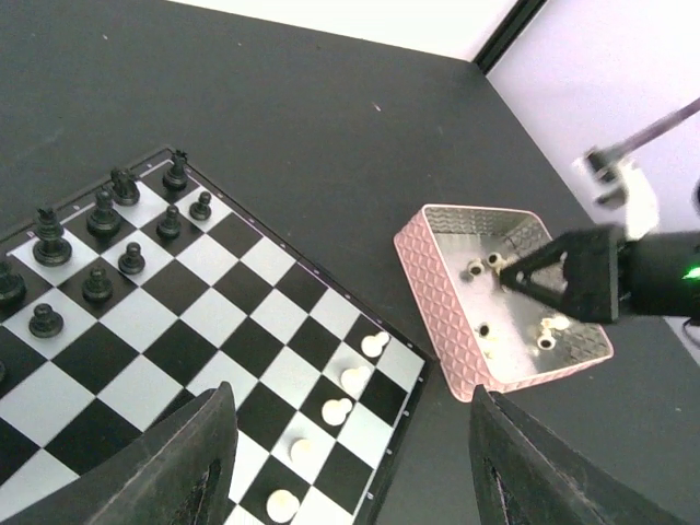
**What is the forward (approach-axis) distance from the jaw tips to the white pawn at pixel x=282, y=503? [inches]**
3.2 inches

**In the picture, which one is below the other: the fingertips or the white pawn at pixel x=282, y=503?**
the white pawn at pixel x=282, y=503

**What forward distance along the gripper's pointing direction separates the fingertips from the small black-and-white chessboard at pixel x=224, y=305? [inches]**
6.9 inches

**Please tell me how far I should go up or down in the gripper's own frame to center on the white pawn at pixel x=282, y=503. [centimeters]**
down by 14.9 centimeters

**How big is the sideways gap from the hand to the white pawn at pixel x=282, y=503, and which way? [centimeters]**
left by 4.0 centimeters

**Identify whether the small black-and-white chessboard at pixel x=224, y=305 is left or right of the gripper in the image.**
left

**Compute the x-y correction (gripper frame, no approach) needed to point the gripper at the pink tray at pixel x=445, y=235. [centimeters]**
right by 9.5 centimeters, then down by 9.7 centimeters

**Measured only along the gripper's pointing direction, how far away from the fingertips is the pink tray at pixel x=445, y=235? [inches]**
14.0 inches

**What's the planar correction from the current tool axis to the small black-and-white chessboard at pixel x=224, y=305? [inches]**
left by 3.5 inches, then down by 3.1 inches

